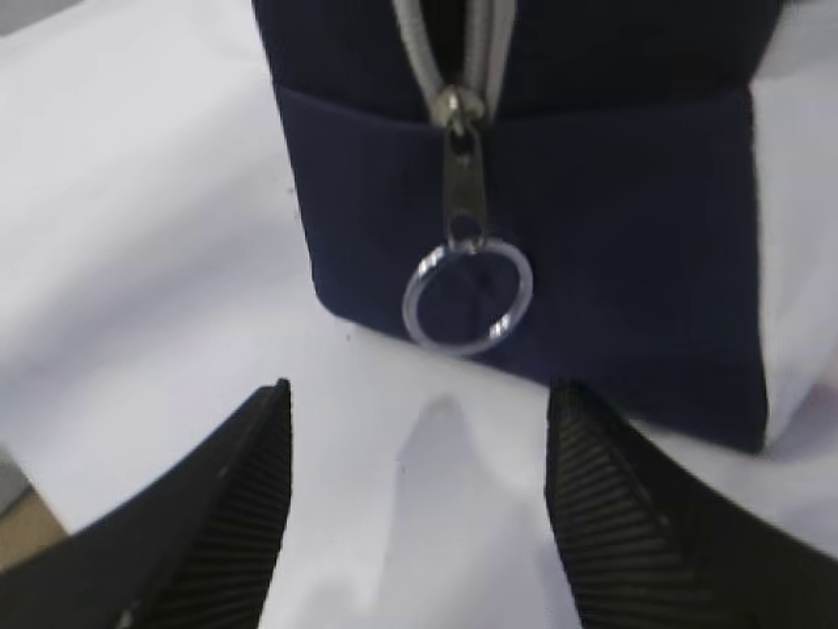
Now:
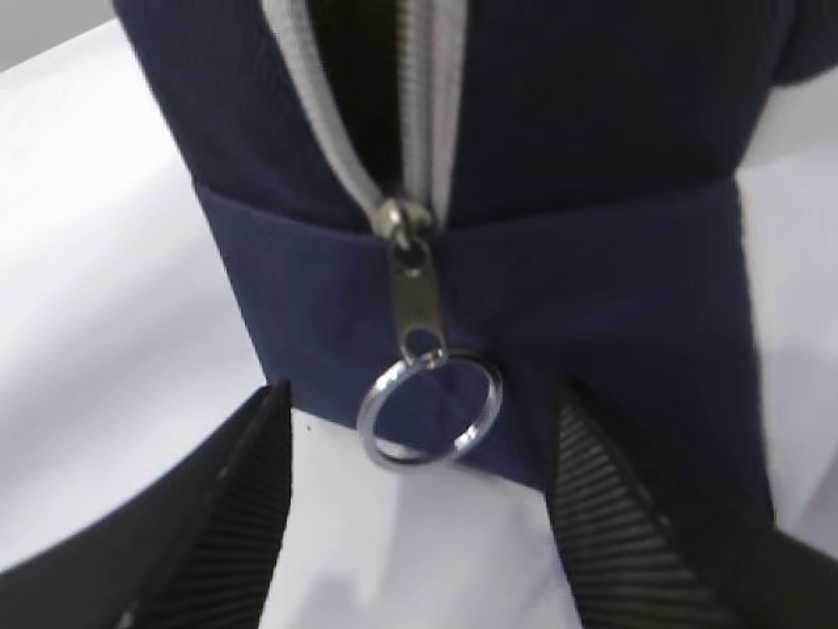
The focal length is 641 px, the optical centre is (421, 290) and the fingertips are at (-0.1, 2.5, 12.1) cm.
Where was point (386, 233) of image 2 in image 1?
[444, 120]
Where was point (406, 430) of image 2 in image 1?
[442, 323]
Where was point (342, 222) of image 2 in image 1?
[404, 113]
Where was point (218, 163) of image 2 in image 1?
[299, 58]
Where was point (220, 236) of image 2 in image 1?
[290, 132]
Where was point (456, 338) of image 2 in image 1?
[495, 228]
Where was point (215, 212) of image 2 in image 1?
[288, 107]
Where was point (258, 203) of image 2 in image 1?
[330, 97]
